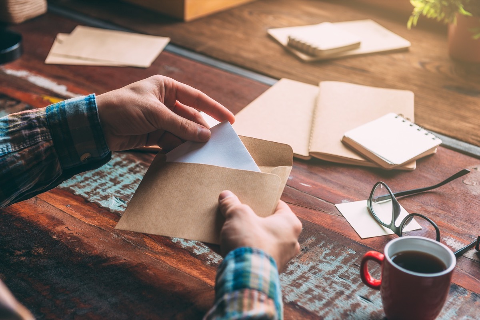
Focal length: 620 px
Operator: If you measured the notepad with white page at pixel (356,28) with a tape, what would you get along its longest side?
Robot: 25.7 centimetres
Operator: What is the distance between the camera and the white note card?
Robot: 73.2 centimetres
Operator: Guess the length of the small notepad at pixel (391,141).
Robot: 13.1 centimetres
